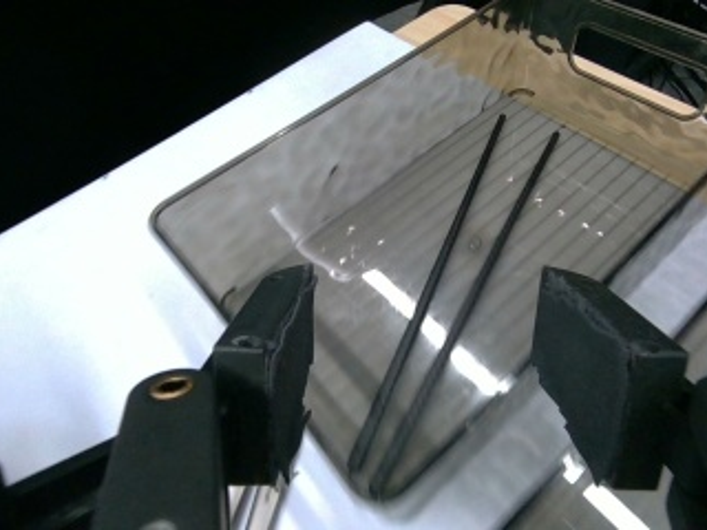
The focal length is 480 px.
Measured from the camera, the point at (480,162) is 299 millimeters away.
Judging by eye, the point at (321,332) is 252 millimeters from the camera.
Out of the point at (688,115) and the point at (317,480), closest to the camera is the point at (317,480).
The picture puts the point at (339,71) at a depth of 383 millimeters.
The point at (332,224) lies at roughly 290 millimeters from the camera.
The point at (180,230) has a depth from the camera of 223 millimeters.
